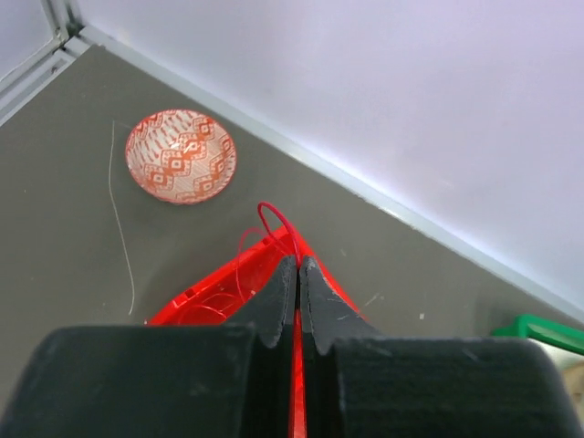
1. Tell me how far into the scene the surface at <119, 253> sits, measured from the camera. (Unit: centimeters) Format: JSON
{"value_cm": 38.7}
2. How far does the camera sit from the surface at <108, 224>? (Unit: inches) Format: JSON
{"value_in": 15.5}
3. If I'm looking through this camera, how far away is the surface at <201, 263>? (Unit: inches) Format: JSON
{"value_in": 16.2}
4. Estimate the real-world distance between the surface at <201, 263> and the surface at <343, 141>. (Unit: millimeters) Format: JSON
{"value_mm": 248}
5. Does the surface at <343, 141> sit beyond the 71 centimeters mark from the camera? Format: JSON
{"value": false}
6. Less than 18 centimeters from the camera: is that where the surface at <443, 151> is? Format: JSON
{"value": false}
